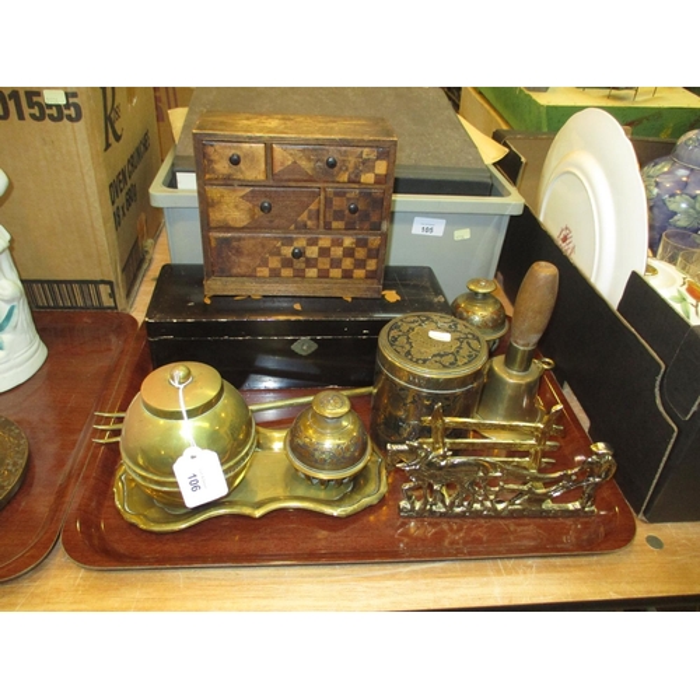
Prompt: Which one is closer up, the brass ornament located at [496, 472] or the white plate located at [595, 200]? Reply in plain English.
Response: The nearer one is the brass ornament.

Prompt: the depth at the engraved brass jar lid located at [431, 352]? Reply in plain English.
Response: Close to 73.9 centimetres.

Prompt: Find the distance between the brass lidded jar located at [185, 423] and the camera. Reply in plain English.
Response: Approximately 67.1 centimetres.

Prompt: Identify the one closer to the camera: the wooden tray located at [322, 529] or pixel [690, 220]. Reply in plain English.
Response: That would be the wooden tray located at [322, 529].

